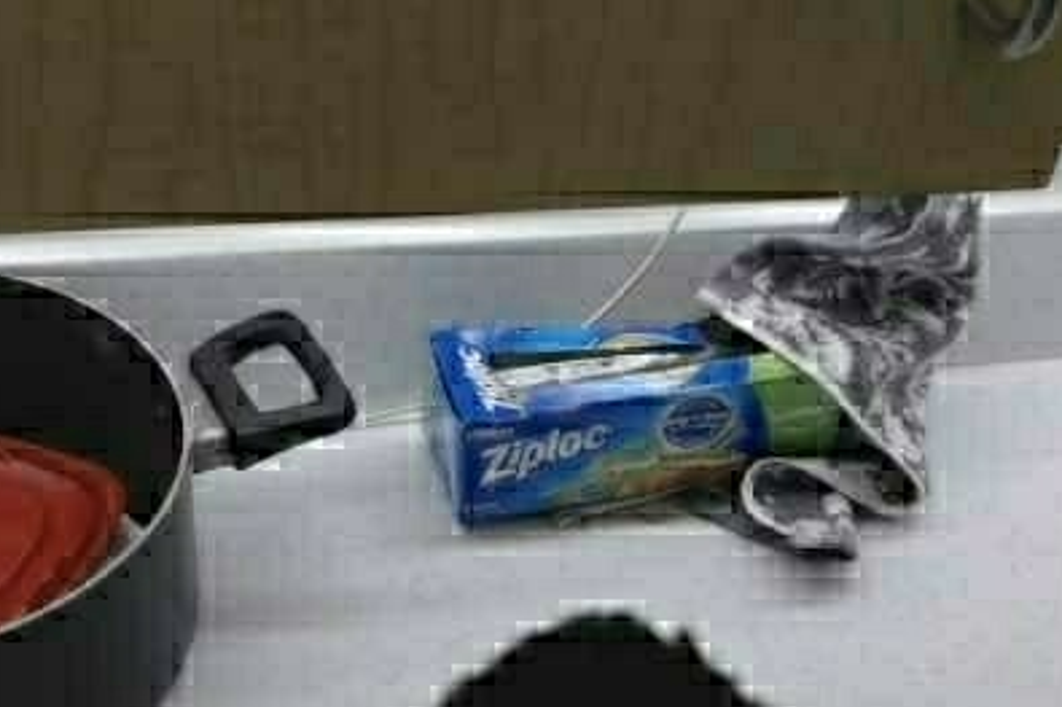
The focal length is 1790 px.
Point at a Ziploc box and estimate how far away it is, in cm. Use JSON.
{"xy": [574, 415], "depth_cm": 76.5}
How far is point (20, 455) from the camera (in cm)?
75.7
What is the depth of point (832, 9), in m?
0.402
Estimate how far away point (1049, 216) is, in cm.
87.5
